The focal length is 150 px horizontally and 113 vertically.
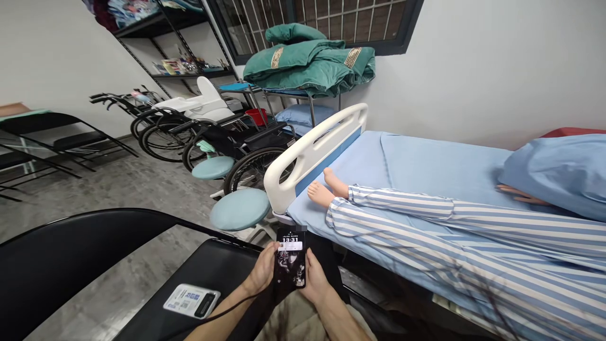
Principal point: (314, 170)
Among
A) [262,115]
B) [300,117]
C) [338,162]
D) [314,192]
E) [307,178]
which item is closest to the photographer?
[314,192]

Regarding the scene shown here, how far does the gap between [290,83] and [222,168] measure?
88.4 cm

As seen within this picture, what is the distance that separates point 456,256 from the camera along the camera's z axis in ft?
1.16

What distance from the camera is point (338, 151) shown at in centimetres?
78.2

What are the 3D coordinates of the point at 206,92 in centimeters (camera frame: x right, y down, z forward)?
(-87.9, -83.8, 119.6)

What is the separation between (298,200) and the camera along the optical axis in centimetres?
58.6

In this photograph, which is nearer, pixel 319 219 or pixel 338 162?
pixel 319 219

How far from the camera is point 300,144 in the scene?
1.586 ft

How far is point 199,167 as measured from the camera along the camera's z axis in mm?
1022

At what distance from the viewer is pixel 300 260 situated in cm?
36.9

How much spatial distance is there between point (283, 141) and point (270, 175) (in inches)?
36.86

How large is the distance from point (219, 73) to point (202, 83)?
858 millimetres

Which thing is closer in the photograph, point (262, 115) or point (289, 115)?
point (289, 115)

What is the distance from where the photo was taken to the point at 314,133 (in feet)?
1.72

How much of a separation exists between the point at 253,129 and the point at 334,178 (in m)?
1.21

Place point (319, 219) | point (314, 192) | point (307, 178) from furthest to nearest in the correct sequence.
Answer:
point (307, 178), point (319, 219), point (314, 192)

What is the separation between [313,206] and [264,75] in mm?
1298

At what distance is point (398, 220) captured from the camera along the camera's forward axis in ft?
1.69

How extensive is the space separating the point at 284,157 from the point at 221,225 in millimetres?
518

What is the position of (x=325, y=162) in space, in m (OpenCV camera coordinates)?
(0.052, -0.054, 0.686)

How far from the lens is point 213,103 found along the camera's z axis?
3.730 ft

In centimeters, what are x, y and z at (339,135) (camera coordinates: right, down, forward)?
(11.5, -22.0, 68.8)

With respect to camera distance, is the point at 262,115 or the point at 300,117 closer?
the point at 300,117
